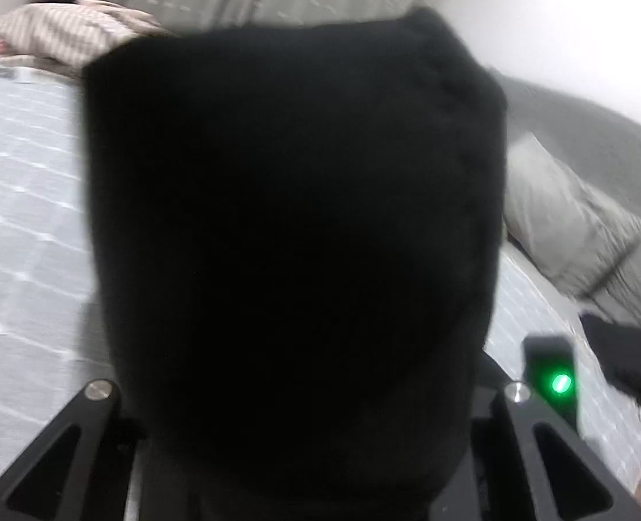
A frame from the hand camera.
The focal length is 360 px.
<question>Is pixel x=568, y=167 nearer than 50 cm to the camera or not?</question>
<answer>No.</answer>
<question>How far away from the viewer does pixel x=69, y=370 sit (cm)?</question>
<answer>21.6 cm.</answer>
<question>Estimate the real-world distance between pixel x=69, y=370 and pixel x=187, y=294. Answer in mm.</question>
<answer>241 mm.</answer>
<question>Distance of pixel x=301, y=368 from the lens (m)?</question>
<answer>0.065 m.</answer>
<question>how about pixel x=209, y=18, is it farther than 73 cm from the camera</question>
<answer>Yes.</answer>
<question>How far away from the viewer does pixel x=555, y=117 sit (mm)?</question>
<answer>1181 mm.</answer>
